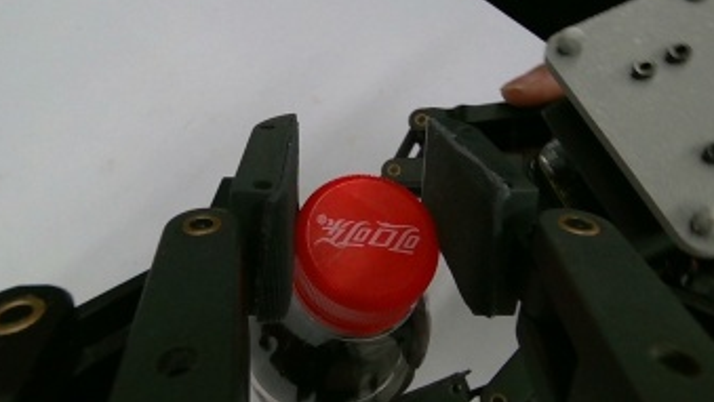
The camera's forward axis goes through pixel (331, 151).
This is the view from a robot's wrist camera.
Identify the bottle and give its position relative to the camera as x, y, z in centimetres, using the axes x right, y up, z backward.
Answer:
(0.8, -2.3, -9.4)
